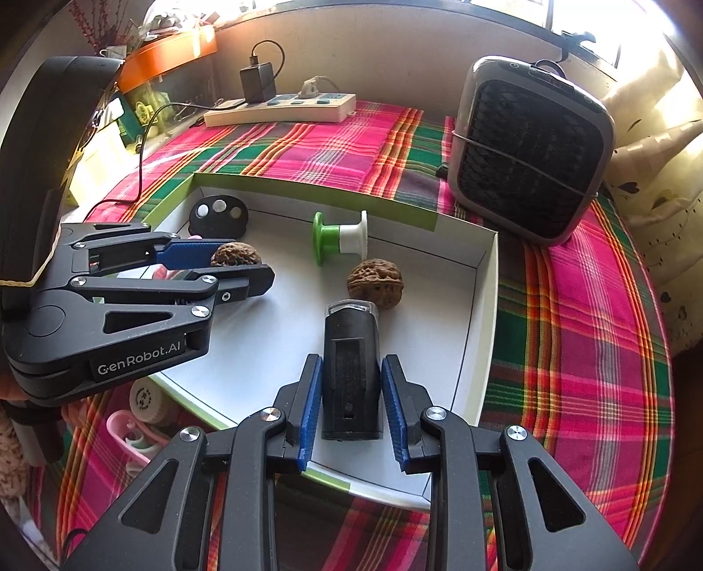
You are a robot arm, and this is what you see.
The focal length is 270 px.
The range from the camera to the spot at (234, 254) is 14 centimetres.
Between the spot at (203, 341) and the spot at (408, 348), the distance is 10 centimetres.
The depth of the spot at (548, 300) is 15 centimetres.
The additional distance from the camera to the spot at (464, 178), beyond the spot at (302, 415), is 10 centimetres.
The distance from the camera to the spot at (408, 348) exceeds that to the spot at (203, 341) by 5 centimetres.
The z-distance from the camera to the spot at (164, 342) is 7 centimetres.
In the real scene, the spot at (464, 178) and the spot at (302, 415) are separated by 19 centimetres, point to point.
